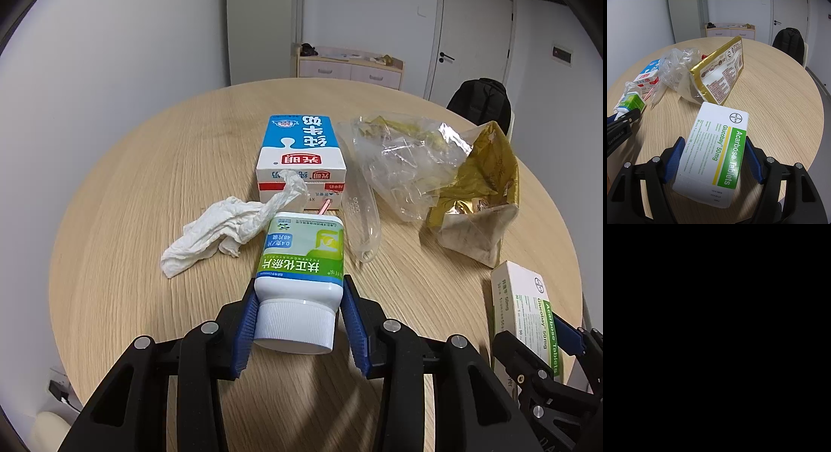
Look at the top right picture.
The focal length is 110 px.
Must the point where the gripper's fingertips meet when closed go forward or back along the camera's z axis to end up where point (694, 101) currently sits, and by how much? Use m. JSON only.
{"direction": "forward", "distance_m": 0.022}

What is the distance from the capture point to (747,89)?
0.189 meters

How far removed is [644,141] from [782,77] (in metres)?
0.311

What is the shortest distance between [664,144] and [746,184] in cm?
11.3

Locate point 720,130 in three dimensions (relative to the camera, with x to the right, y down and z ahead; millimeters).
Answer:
(1, 19, 110)

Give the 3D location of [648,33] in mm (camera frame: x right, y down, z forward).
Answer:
(-715, -811, 684)

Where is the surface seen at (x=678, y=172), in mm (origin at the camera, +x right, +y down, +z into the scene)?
(-37, 56, 83)

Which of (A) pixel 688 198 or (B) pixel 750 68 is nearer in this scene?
(A) pixel 688 198

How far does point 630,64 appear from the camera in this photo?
598mm

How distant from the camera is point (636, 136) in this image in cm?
13.2

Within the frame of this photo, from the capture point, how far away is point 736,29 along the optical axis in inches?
49.83

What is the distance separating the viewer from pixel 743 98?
0.174m

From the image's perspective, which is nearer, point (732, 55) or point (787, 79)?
point (732, 55)

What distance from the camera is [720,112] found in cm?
12.5

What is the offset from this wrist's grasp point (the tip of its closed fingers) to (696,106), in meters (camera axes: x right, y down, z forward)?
(-0.031, -0.045, 0.038)

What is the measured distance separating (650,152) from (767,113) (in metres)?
0.180

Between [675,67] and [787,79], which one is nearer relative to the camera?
[675,67]

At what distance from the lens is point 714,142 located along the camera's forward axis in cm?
10.2

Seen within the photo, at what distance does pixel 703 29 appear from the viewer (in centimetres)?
116.6

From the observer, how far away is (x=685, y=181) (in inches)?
3.03

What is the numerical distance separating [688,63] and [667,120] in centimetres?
10.0

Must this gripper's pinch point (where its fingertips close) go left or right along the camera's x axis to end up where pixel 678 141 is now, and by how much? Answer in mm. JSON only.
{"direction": "left", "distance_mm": 37}

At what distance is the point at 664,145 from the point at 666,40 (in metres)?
1.458

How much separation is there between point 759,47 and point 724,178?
506mm

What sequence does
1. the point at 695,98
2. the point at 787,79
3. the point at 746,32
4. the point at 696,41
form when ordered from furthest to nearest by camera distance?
1. the point at 746,32
2. the point at 696,41
3. the point at 787,79
4. the point at 695,98

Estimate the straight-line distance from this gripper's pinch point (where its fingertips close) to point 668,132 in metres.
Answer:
0.069

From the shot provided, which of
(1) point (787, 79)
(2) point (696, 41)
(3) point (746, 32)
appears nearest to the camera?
(1) point (787, 79)
